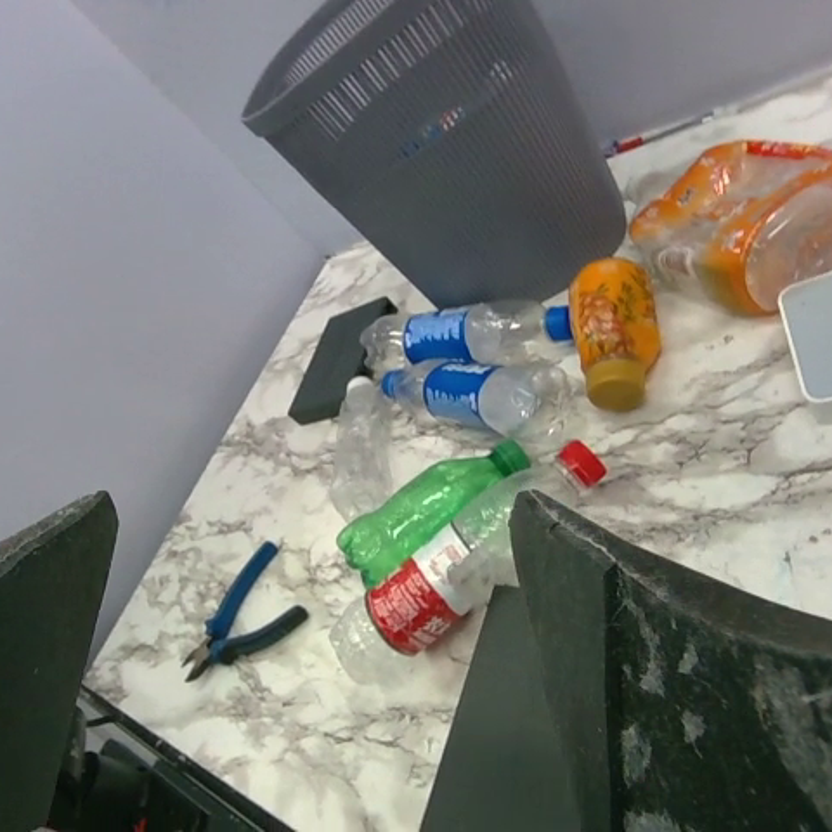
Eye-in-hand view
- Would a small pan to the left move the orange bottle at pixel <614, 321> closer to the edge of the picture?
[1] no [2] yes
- 2
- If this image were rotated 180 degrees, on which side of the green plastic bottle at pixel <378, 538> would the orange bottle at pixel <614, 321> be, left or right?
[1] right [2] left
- 2
